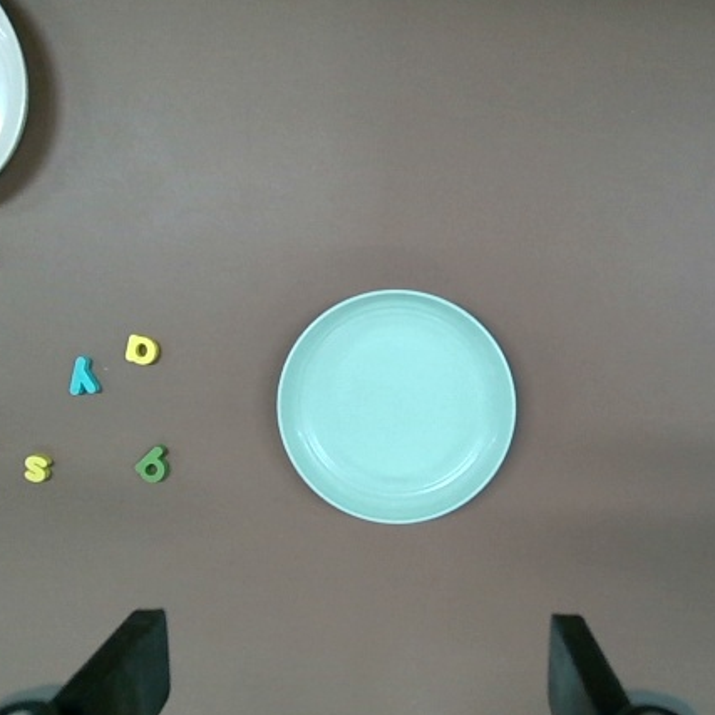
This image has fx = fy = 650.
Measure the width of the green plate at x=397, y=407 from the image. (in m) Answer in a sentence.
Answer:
From the image, the width of the green plate at x=397, y=407 is estimated at 0.201 m.
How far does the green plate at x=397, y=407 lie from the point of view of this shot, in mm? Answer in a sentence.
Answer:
The green plate at x=397, y=407 has a depth from the camera of 561 mm.
